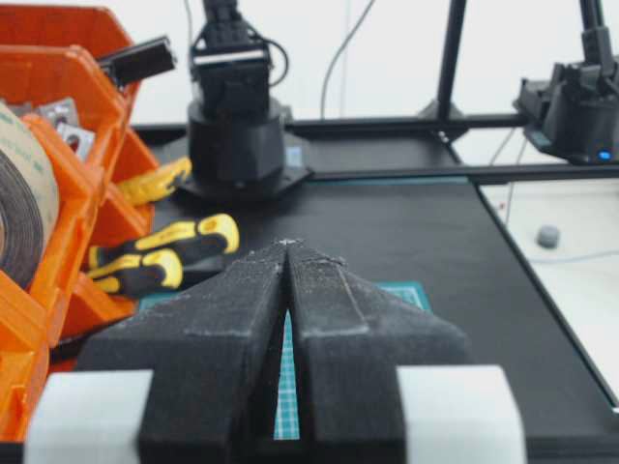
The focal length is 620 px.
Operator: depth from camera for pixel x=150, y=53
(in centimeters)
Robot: About 40.5cm.
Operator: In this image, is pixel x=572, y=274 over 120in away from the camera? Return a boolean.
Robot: False
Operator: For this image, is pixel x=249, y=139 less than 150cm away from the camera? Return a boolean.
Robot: True
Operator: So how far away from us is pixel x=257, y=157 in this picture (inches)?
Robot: I'd estimate 29.6in.
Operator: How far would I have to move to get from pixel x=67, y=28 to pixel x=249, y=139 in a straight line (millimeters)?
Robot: It's about 307mm.
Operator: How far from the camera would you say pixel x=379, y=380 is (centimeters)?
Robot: Pixel x=379, y=380 sits about 7.2cm away.
